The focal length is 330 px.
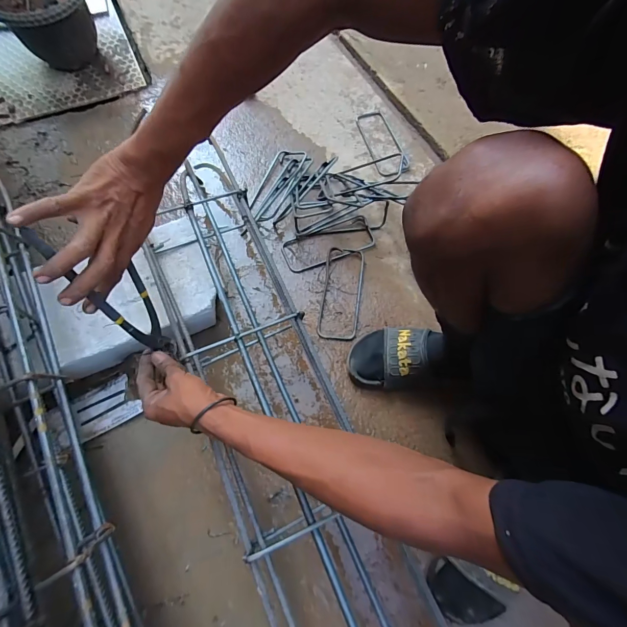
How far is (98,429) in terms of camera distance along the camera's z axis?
547 millimetres

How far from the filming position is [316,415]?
1.854ft

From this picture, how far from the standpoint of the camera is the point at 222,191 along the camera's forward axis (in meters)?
0.74

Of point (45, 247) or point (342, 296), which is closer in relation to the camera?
point (45, 247)

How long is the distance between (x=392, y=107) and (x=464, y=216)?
755mm

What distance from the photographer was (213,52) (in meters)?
0.27

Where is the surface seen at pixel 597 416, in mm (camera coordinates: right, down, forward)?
(207, 75, 241)

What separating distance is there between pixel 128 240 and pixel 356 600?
0.57m

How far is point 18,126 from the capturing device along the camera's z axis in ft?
2.51

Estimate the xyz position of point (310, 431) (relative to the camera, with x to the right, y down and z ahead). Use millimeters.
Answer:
(-3, 124, 346)

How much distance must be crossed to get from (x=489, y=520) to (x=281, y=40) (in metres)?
0.39

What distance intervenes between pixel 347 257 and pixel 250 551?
0.51m

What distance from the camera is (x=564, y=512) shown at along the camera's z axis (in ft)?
0.64

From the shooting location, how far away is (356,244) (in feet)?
2.27

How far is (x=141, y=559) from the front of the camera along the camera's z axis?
492mm

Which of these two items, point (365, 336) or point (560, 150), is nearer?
point (560, 150)

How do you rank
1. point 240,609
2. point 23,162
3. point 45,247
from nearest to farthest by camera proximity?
point 45,247 < point 240,609 < point 23,162

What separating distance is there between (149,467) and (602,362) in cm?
60.4

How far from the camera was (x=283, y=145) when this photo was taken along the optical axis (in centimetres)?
76.8

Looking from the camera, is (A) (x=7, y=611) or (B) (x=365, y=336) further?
(B) (x=365, y=336)

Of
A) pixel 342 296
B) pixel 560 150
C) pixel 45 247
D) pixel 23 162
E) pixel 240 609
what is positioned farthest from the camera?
pixel 23 162

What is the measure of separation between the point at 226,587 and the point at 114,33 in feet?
4.10

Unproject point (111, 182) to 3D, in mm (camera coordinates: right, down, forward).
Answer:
(-199, -129, 324)
